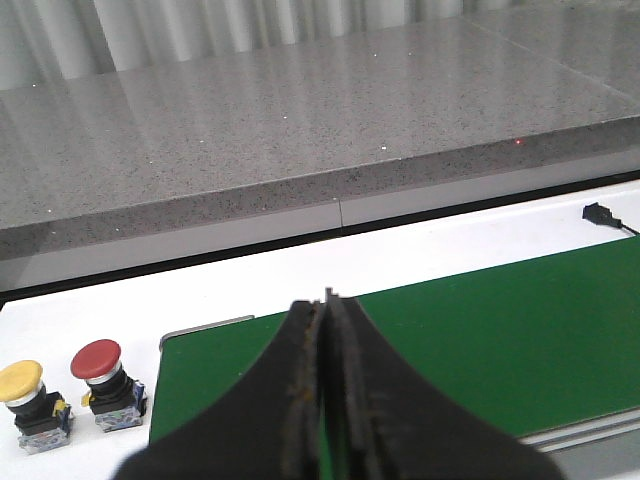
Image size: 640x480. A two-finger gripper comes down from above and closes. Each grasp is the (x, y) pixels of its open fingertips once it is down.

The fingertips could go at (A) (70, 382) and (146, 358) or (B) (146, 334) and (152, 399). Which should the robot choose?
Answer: A

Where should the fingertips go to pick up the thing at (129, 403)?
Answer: [[70, 402], [142, 358]]

